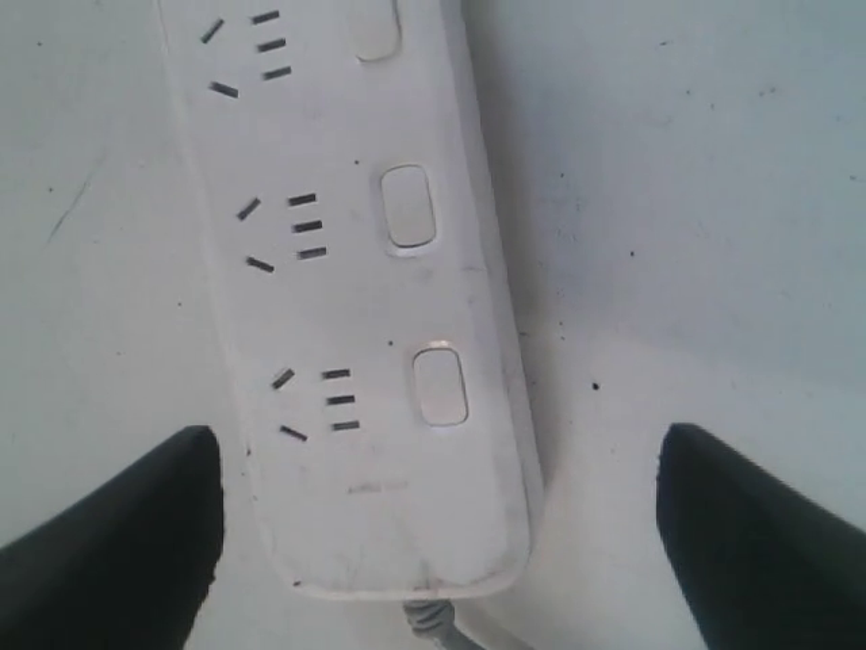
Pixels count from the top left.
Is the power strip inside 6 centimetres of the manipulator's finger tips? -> no
